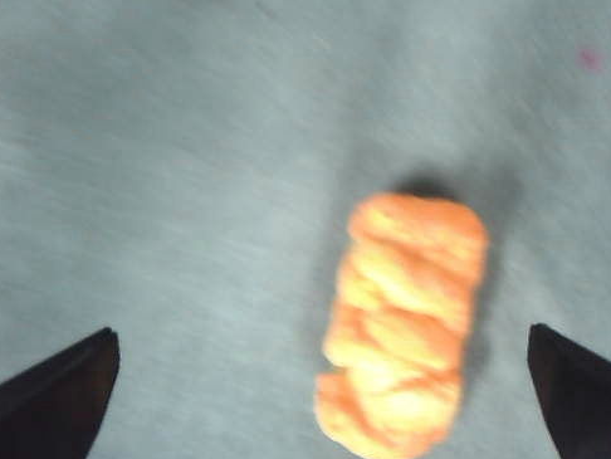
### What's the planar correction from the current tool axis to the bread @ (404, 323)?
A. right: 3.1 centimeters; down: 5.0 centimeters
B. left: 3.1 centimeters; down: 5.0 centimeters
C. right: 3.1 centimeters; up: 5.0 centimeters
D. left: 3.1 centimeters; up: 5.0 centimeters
A

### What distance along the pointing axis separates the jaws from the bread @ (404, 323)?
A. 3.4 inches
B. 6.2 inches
A

